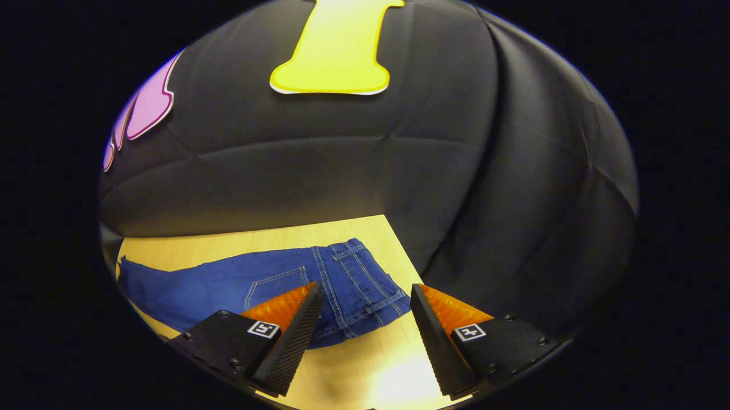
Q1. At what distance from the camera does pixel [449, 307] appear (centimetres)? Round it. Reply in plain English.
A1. Close to 9 cm.

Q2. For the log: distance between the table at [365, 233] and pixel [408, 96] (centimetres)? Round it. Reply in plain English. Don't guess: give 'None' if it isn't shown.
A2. Around 30 cm.

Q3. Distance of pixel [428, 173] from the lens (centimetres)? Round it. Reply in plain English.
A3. It's about 39 cm away.

